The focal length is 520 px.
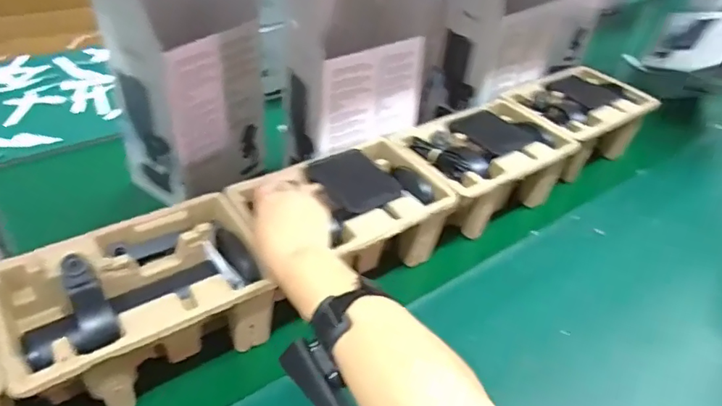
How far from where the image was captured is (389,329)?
0.356m

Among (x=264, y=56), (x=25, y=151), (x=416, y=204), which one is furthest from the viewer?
(x=264, y=56)

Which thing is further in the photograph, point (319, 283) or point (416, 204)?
point (416, 204)

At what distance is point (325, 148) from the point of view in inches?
25.09

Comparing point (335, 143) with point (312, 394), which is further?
point (335, 143)

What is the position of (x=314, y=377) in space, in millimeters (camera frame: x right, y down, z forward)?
(-35, 131, 391)

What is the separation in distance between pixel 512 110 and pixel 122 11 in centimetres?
52.1

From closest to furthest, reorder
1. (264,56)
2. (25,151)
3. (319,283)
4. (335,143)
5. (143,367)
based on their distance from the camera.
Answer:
(319,283)
(143,367)
(335,143)
(25,151)
(264,56)

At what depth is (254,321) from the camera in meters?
0.524

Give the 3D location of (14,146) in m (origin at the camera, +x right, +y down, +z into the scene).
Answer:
(-0.487, -0.079, 0.732)

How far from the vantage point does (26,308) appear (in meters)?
0.476

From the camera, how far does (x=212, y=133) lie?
2.131ft

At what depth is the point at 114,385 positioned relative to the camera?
0.449m

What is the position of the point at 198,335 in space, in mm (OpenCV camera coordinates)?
(-168, 136, 535)

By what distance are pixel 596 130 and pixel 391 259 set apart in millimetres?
359

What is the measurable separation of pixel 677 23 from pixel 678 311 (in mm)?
680

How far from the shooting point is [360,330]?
14.44 inches

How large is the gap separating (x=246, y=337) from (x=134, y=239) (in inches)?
5.87

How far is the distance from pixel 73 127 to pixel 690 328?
3.006 feet

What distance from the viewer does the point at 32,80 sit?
902 millimetres

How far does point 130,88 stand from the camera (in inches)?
24.44

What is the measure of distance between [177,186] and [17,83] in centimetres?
46.6

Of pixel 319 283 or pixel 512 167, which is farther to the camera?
pixel 512 167
